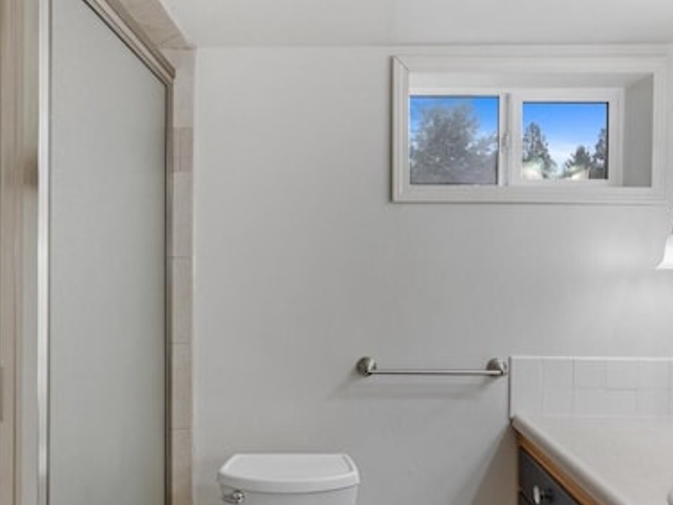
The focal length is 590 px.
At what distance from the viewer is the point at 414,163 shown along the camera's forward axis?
2.34 m

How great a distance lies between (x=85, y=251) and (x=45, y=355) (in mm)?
305

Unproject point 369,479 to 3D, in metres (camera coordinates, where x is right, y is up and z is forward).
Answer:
(0.12, -0.84, 2.21)

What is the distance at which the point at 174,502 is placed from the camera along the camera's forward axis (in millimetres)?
2170

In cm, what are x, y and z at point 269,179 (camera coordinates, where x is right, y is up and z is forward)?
(-26, 27, 222)

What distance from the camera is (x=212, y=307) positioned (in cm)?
221

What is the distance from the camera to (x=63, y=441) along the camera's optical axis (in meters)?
1.28

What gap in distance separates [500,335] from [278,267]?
34.0 inches

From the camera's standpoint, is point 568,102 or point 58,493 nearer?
point 58,493

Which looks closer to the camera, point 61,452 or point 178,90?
point 61,452

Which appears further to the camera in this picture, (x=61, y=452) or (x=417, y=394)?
(x=417, y=394)

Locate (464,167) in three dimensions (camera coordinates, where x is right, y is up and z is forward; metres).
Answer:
(0.50, 0.33, 2.36)

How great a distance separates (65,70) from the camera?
1.28 m

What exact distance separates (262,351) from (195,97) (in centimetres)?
98

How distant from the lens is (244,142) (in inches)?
87.3

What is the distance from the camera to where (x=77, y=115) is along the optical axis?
4.42ft

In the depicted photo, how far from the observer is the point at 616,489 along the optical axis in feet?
4.90

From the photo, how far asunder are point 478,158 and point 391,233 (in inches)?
18.9

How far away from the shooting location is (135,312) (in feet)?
5.89

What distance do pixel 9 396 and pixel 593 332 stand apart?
1.94 metres

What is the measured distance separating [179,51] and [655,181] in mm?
1824
